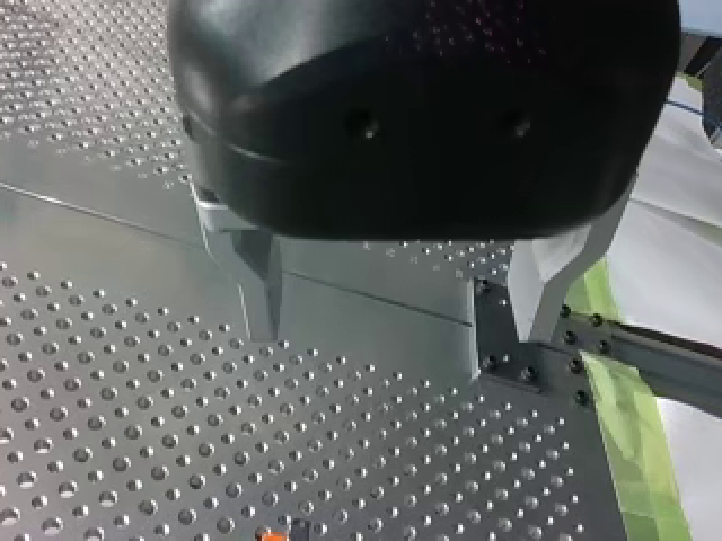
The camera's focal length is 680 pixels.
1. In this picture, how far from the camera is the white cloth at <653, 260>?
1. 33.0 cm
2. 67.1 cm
2
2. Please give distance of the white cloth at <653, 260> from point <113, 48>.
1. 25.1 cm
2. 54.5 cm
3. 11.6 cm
2
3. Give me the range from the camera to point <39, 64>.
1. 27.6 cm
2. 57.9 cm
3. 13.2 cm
2
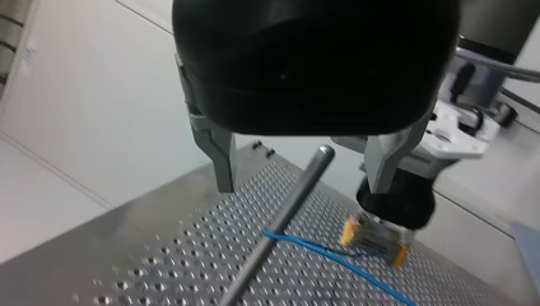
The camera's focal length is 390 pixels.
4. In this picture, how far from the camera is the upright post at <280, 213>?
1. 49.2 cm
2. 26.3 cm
2
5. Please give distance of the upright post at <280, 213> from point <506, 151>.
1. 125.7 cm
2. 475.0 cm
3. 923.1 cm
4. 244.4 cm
1
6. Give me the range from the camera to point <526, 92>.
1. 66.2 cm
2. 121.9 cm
2
